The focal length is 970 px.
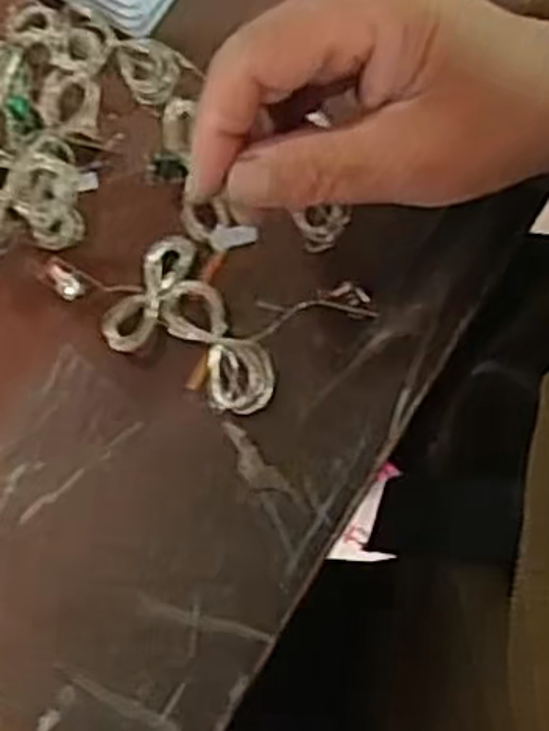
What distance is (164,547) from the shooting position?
1.065 ft

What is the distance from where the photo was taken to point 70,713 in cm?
30.5

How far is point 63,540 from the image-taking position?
1.064 feet

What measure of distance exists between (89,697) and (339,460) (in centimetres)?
11.5

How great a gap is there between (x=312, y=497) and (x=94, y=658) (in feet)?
0.30

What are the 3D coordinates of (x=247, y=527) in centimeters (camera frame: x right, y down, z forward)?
(-1.0, 5.6, 32.7)

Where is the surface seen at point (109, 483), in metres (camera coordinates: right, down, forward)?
(-0.057, 0.042, 0.331)

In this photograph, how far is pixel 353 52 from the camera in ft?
0.91

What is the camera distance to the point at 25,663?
31.0cm

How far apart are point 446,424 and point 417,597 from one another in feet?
0.23

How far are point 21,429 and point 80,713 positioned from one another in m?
0.10

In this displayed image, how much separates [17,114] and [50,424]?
11.9 cm

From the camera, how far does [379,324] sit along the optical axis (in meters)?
0.35

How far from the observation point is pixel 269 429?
1.103 ft

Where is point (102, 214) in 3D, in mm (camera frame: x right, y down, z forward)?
(-65, -56, 362)

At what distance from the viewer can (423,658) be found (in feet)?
1.27

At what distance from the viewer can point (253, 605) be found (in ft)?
1.04
